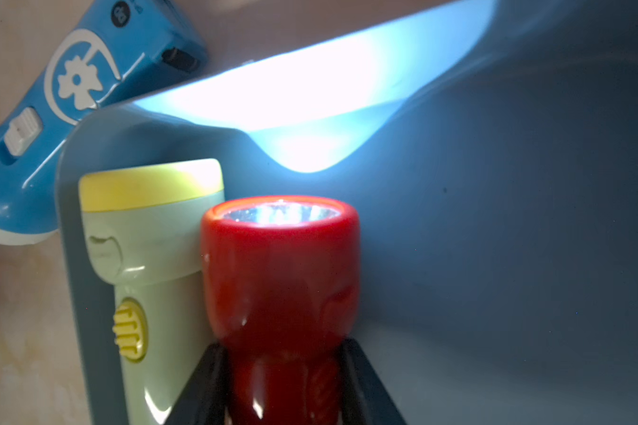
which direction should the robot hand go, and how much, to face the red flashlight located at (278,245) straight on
Left 0.002 meters / up 0.041 meters.

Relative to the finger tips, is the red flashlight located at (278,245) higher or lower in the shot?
Higher.

